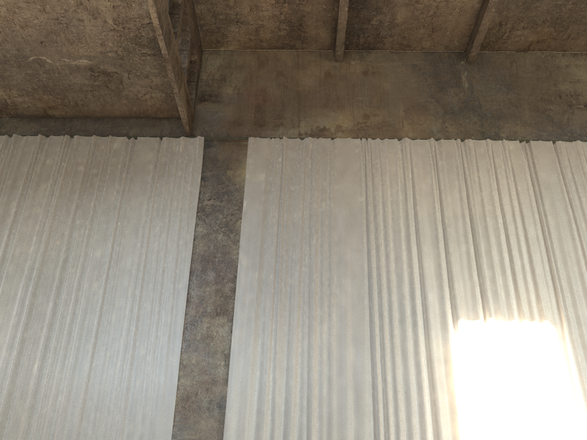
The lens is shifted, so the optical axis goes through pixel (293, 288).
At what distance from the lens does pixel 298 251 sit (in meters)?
9.91

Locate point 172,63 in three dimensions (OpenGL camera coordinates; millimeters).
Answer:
(-2308, 4271, -9591)

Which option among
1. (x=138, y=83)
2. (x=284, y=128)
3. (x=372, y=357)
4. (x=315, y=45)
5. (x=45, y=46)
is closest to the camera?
(x=372, y=357)

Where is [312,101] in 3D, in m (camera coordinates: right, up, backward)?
(0.45, 4.37, -11.77)

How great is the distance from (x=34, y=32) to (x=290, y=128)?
536 centimetres

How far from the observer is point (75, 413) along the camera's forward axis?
8717 millimetres

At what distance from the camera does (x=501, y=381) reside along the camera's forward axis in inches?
347

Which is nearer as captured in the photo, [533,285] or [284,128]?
[533,285]

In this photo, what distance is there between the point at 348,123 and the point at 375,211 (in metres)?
2.52

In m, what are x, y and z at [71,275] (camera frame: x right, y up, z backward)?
(-4.30, 0.24, -9.77)

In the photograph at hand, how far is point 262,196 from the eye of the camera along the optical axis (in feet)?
34.4

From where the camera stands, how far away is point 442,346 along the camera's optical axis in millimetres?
9164

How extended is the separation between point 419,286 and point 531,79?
20.8 ft

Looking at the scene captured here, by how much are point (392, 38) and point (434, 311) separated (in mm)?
6976

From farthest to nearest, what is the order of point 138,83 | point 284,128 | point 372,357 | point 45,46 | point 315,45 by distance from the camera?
point 315,45 > point 284,128 > point 138,83 > point 45,46 > point 372,357

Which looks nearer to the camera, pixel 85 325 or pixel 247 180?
pixel 85 325

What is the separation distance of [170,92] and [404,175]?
534cm

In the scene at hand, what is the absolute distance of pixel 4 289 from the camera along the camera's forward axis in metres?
9.63

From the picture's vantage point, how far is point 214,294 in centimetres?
978

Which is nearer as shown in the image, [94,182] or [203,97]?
[94,182]

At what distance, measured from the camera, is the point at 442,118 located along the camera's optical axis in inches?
454

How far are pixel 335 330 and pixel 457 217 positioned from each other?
3520 mm

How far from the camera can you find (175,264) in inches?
388
